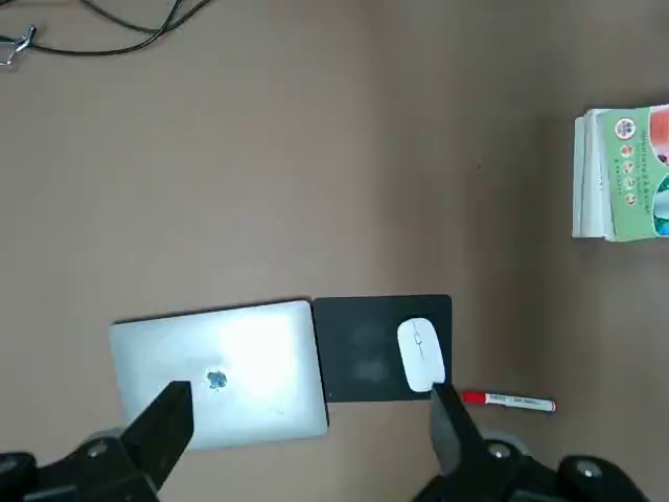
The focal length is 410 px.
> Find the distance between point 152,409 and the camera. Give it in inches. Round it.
~5 inches
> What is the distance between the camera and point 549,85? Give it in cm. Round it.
~58 centimetres
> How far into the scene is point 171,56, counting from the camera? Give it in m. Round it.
~0.57 metres
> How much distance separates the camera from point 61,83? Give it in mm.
~573 millimetres
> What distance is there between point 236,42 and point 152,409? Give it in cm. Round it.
~58 centimetres
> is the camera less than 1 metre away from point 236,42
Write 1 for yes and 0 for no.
1
